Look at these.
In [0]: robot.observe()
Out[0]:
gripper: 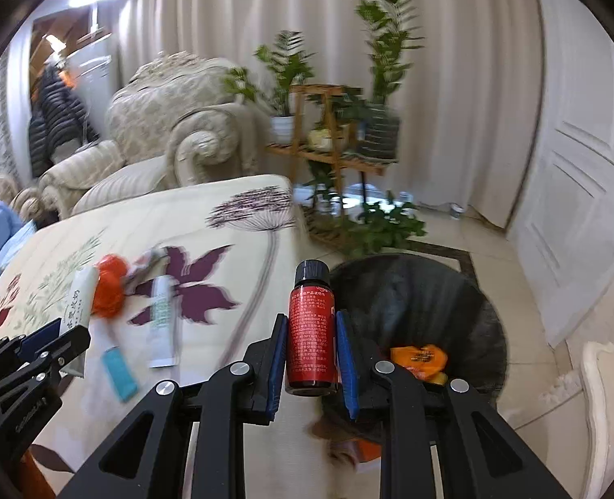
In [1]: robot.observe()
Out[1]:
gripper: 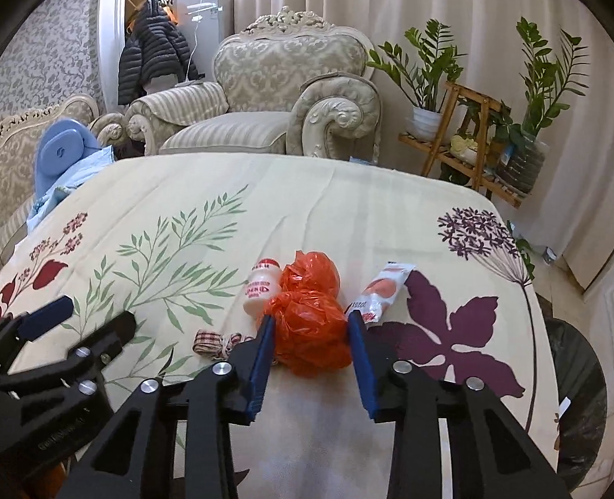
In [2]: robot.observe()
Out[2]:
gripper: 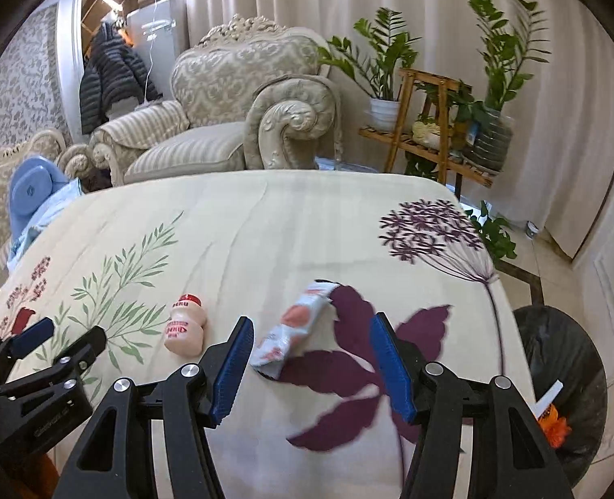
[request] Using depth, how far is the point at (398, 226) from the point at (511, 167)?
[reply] 138.4cm.
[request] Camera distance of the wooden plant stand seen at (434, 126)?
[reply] 70.7cm.
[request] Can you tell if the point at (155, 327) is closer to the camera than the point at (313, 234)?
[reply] Yes.
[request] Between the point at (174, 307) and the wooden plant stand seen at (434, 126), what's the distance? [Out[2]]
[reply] 90.5cm.
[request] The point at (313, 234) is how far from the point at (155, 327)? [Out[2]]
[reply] 15.6cm.
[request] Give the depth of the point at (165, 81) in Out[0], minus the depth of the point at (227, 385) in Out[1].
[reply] 113.7cm.
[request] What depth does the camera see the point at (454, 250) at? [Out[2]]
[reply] 19.6cm.
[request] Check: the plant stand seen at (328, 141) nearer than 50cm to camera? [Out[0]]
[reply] No.
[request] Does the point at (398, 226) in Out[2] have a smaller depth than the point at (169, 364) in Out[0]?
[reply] No.
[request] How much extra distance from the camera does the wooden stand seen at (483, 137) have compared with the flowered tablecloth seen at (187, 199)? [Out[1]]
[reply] 32.8cm.
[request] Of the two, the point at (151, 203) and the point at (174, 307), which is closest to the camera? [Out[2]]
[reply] The point at (174, 307).
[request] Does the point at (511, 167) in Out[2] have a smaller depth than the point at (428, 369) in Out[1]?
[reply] No.
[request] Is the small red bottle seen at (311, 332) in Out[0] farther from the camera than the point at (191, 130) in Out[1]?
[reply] No.
